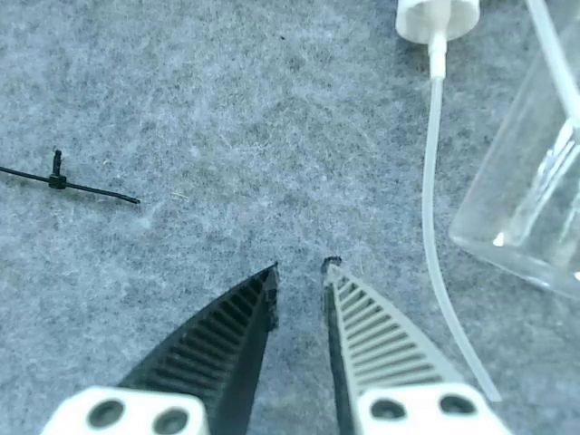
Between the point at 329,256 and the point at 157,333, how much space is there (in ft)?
0.22

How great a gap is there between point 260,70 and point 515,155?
86 mm

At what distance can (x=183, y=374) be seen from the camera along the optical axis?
85 mm

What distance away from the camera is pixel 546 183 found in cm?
12.2

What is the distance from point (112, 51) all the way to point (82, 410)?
0.431ft

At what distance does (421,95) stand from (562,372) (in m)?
0.09

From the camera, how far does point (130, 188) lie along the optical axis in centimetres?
15.0

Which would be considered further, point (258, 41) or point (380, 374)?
point (258, 41)

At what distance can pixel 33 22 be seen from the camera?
16.4cm

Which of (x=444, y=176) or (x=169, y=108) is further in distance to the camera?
(x=169, y=108)

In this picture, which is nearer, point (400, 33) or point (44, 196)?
point (400, 33)

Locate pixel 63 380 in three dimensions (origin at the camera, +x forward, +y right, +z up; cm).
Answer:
(15.3, -8.4, -6.1)

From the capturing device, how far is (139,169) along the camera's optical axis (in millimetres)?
150

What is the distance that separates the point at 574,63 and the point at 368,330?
0.10 m

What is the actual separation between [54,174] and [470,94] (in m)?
0.15

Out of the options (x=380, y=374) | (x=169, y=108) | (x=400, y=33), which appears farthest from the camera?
(x=169, y=108)

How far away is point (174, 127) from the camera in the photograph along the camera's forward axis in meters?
0.15

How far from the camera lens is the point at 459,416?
67mm

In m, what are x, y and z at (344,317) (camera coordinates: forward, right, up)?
(0.097, 0.013, -0.024)

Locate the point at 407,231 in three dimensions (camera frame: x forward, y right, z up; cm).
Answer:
(13.0, 3.7, -0.5)

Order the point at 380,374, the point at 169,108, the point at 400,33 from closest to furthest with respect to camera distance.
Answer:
the point at 380,374, the point at 400,33, the point at 169,108

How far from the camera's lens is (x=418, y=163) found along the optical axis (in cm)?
13.0

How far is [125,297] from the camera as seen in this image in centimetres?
14.9
